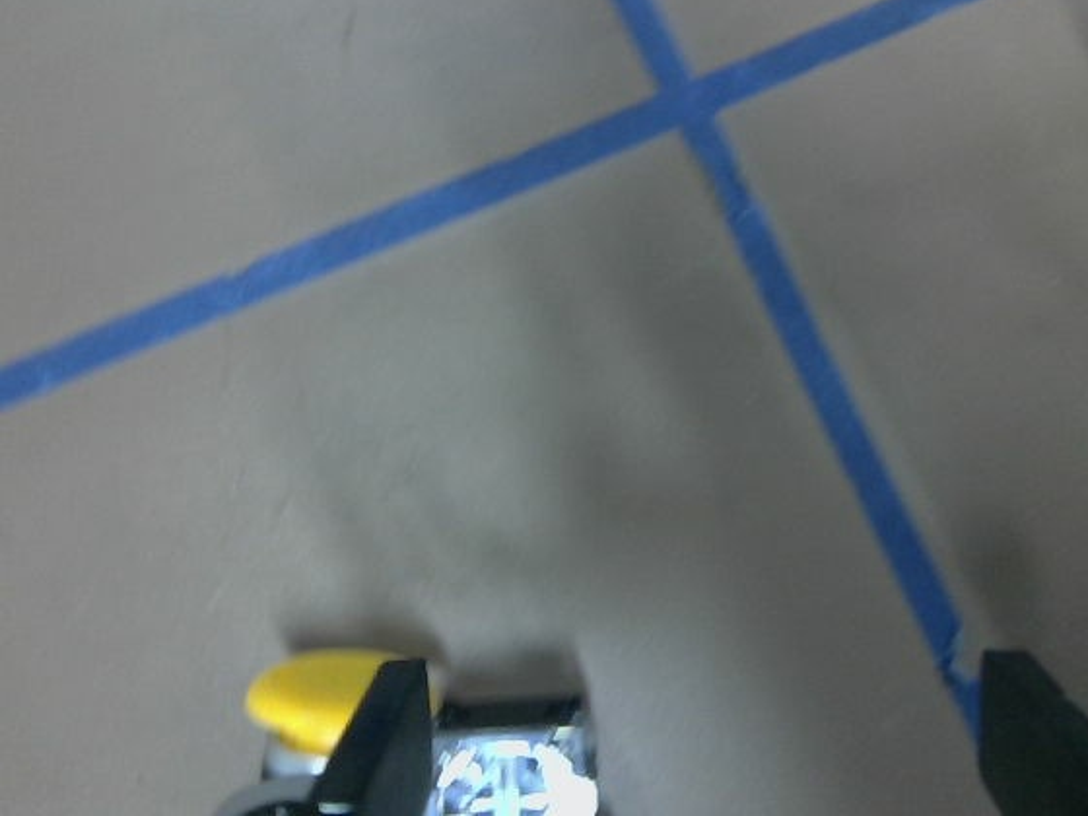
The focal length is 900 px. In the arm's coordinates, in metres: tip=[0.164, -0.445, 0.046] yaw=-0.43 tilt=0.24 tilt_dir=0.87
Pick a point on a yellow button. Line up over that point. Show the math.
Yellow button: pixel (304, 698)
Spot straight below the gripper: (667, 622)
Error right in the image: about -0.076 m
Error up in the image: about -0.009 m
Image right, in the arm's axes = (cos(yaw), sin(yaw)) = (cos(-0.43), sin(-0.43)) = (0.909, -0.417)
Image up, in the arm's axes = (-sin(yaw), cos(yaw)) = (0.417, 0.909)
Move = error right * image right + error up * image up = -0.076 * (0.909, -0.417) + (-0.009) * (0.417, 0.909) = (-0.073, 0.024) m
Target = tip + move = (0.164, -0.445) + (-0.073, 0.024) = (0.091, -0.421) m
Length of the move = sqrt((-0.073)^2 + 0.024^2) = 0.077 m
Already lined up (within 0.02 m)? 0.077 >= 0.02, so no
